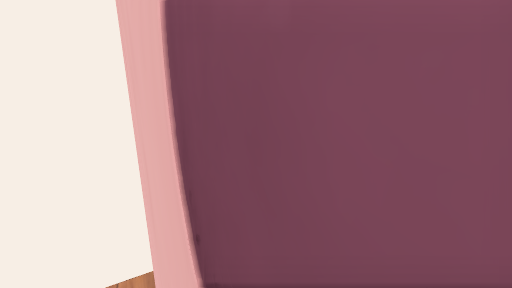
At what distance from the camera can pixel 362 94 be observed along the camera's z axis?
9.3 cm

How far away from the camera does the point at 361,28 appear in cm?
8.9

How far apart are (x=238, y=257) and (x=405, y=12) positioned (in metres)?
0.247

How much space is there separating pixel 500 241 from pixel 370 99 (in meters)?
0.056

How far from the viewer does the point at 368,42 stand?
0.088 meters

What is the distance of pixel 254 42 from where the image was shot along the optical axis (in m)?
0.162

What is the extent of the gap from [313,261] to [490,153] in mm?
102

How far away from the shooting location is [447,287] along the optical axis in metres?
0.074

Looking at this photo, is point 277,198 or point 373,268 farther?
point 277,198

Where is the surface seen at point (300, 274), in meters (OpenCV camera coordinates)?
(0.028, 0.083, 0.147)

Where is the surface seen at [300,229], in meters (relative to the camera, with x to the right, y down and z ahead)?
(0.027, 0.052, 0.141)

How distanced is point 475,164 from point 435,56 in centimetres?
3.3

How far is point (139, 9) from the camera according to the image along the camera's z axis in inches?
1.18

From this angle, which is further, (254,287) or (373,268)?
(254,287)

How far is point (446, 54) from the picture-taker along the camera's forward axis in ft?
0.220

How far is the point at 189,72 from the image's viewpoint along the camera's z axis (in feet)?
1.094

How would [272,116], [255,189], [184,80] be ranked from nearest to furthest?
[272,116], [255,189], [184,80]

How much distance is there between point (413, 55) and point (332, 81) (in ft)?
0.113

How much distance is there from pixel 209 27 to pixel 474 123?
9.23 inches

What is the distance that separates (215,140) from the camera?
0.267 meters

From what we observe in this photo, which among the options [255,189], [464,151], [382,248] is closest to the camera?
[464,151]

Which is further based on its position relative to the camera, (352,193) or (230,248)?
(230,248)

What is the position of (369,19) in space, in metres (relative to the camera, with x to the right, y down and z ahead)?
(0.042, -0.046, 0.086)
